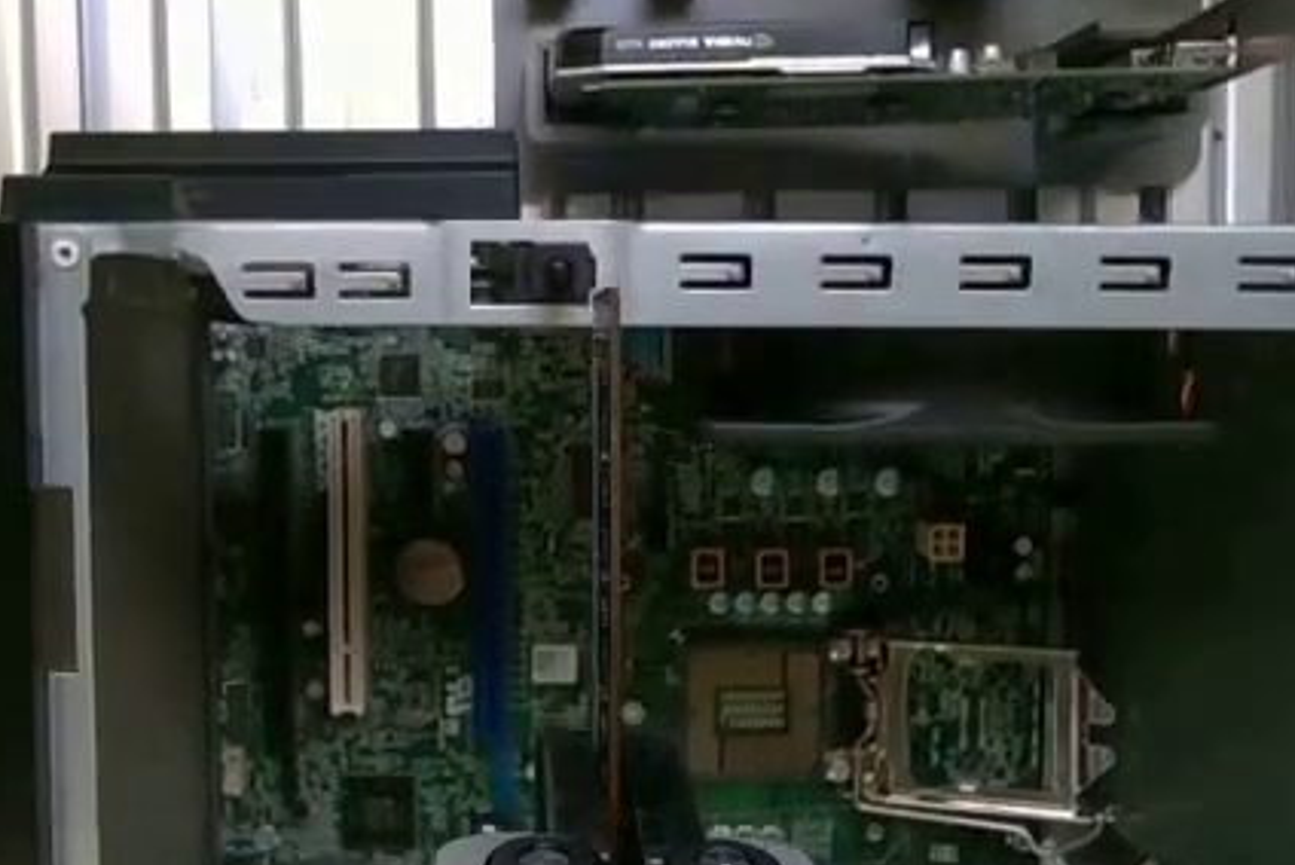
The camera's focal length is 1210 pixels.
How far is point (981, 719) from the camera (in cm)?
35.2
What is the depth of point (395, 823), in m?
0.356
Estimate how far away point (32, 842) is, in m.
0.198
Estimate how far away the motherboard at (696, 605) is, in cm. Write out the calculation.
Real span ≈ 24.5 cm
Edges: (222, 599), (1062, 611)
Apparent span = √((1062 - 222)² + (611 - 599)²) = 840 px
Distance from the camera = focal length · real span / apparent span = 1210 · 24.5 / 840 = 35.3 cm
